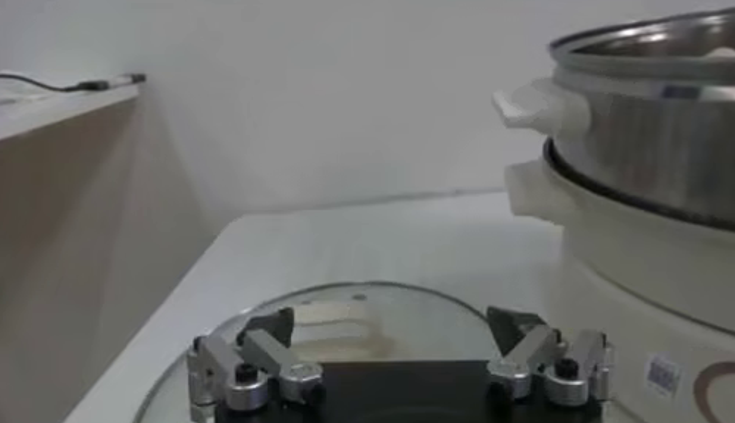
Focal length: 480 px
How far into the scene is the steamer near (x=715, y=134), counting from the camera? Reply in plain English.
20.1 cm from the camera.
Report the point-to-point distance between the steamer near (x=715, y=134) and the spot at (x=532, y=88). Reply in plain English.
Just about 12.0 cm.
Farther one, the spot at (x=341, y=244) or the spot at (x=85, y=149)? Reply in plain English.
It's the spot at (x=85, y=149).
What's the depth to the spot at (x=696, y=38)? Reply in plain English.
I'd say 38.2 cm.
Distance between the spot at (x=352, y=37) and the spot at (x=696, y=38) please
Reply in plain English.
Straight line: 37.7 cm.
How much distance separates the camera from the spot at (x=532, y=88)? Reply in plain English.
30.4 cm.
Are the camera and the spot at (x=352, y=37) separated by more than 100 cm? Answer yes or no.
no
